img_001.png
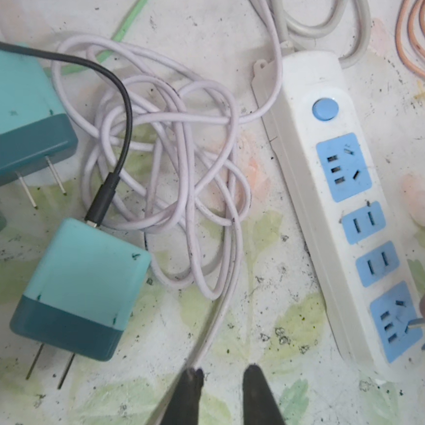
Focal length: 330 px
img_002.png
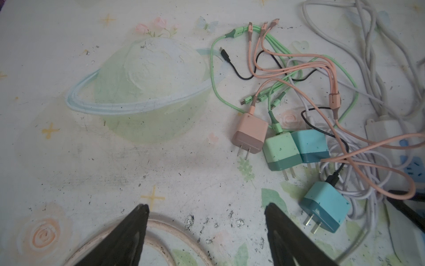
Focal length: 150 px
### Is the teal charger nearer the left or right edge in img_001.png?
left

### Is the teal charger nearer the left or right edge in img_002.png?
right

